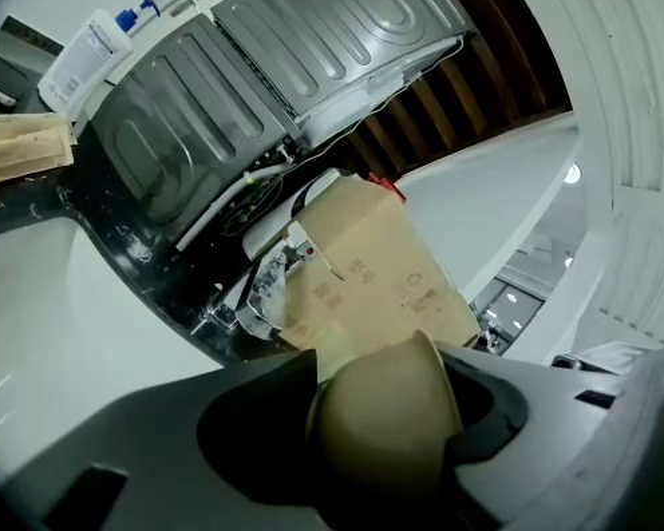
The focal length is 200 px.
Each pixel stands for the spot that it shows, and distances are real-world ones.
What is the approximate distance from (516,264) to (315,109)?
18.678ft

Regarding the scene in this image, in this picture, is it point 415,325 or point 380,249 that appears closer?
point 380,249

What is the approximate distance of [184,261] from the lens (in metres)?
0.280

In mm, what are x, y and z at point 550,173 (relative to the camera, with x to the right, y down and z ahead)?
(1143, -467, 617)

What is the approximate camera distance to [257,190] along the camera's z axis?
2.261 ft

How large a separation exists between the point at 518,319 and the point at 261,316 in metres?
5.608

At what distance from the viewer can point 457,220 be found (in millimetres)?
985

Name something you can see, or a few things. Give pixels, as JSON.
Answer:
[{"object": "tan bowl", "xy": [383, 396]}]

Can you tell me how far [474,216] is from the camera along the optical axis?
0.895 meters

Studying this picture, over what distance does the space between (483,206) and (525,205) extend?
0.779 feet

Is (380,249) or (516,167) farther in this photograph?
(516,167)

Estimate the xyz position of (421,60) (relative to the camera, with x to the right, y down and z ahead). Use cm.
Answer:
(29.0, -73.8, 46.3)

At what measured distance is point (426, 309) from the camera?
0.417 metres

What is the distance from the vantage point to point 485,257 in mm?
697

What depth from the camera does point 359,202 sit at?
0.359 metres

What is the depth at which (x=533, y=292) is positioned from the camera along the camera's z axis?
10.936ft

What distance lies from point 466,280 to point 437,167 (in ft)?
4.936

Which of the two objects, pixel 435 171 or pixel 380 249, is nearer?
pixel 380 249
